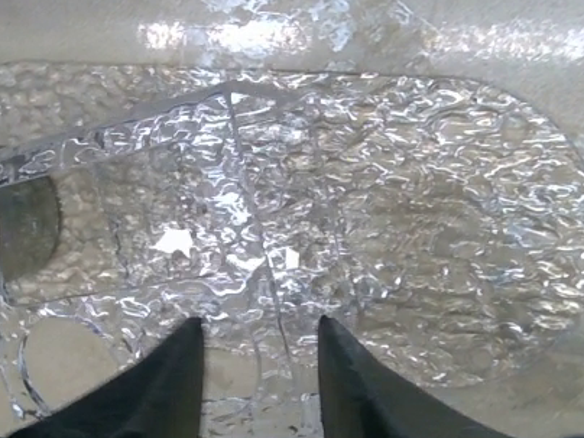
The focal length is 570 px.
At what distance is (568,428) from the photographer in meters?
0.209

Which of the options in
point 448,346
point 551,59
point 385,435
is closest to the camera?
point 385,435

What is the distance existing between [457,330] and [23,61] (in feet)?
0.718

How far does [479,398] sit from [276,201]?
10.9cm

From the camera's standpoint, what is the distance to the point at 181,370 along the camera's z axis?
104 mm

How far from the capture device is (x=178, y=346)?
117 mm

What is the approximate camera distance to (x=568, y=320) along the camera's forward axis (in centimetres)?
20.4

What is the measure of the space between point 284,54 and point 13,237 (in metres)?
0.131

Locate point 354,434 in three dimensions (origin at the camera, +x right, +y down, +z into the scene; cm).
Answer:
(1.0, 3.4, 8.8)

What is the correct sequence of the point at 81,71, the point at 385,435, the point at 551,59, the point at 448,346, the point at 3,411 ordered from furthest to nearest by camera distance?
the point at 3,411 → the point at 81,71 → the point at 448,346 → the point at 551,59 → the point at 385,435

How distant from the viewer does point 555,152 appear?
19.9cm

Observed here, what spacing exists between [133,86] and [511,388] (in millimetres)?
193

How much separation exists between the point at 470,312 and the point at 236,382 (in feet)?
0.339

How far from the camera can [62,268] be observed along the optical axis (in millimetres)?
262

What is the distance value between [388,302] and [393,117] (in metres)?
0.070

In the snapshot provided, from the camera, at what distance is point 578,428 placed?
0.208 m

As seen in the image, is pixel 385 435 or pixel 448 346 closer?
pixel 385 435

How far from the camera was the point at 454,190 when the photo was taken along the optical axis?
210mm

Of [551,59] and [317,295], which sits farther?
[317,295]

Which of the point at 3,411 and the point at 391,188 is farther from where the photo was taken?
the point at 3,411

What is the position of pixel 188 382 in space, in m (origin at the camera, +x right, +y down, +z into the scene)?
(-0.021, 0.033, 0.111)

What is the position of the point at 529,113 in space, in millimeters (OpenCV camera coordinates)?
(81, -36, 200)

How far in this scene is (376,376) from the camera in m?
0.100
